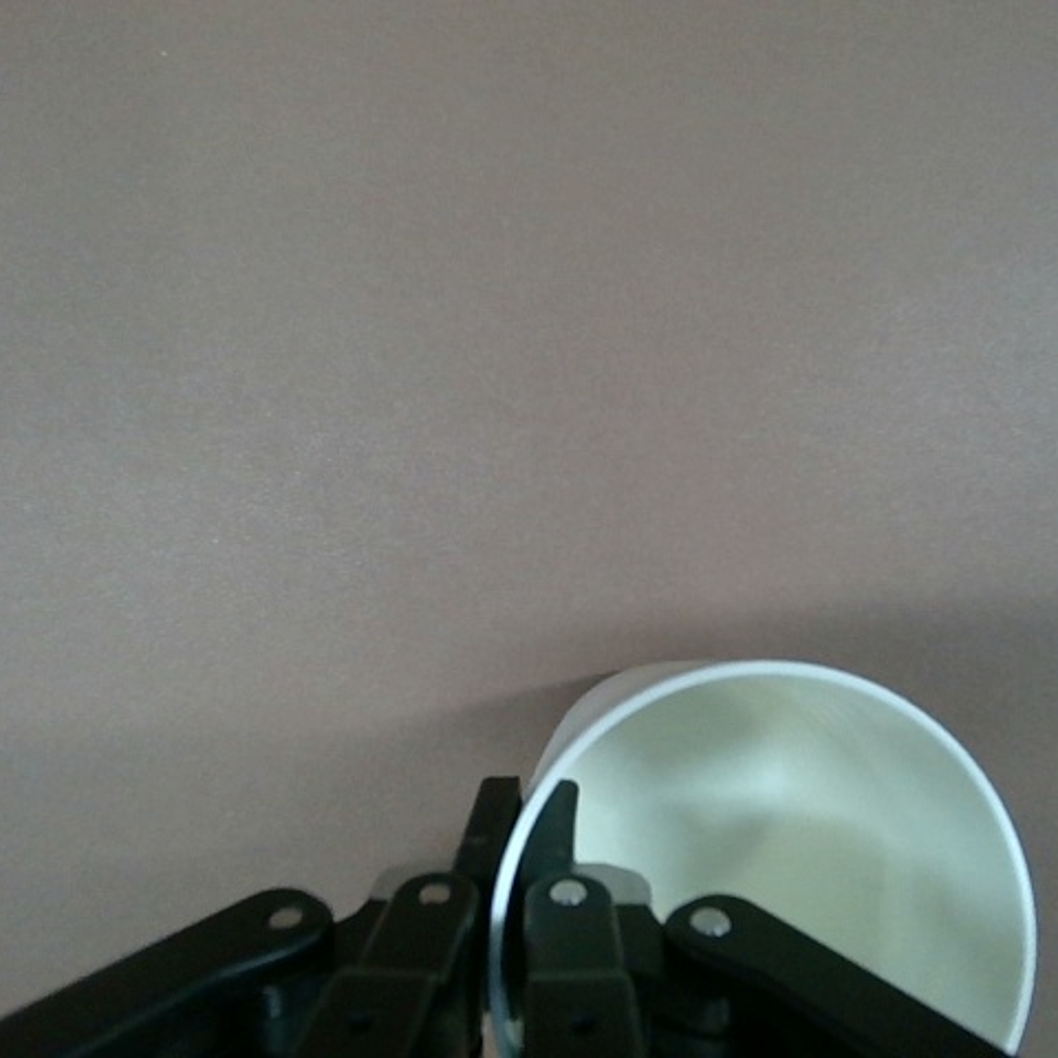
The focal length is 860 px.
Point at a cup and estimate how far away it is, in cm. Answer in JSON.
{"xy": [779, 783], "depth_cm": 19.7}
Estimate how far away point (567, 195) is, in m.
0.207
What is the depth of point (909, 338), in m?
0.207
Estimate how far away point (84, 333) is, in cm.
20.3
